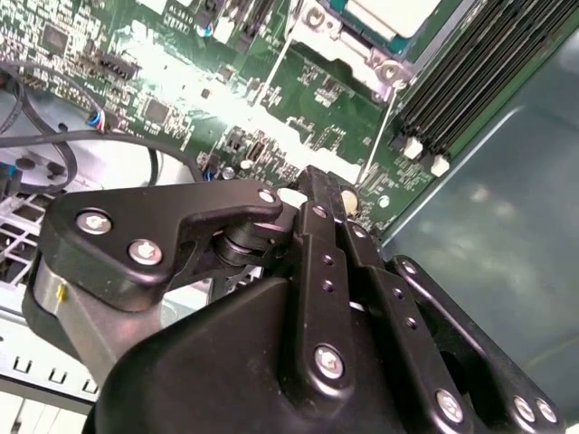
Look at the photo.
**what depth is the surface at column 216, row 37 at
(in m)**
0.165 metres

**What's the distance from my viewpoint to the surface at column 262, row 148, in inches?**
8.3 inches

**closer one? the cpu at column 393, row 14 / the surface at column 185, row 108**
The cpu at column 393, row 14

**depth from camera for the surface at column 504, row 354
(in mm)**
100 millimetres

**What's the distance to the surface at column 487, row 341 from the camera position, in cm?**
10.3 centimetres

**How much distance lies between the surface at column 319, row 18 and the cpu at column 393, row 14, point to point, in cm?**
3.5 centimetres

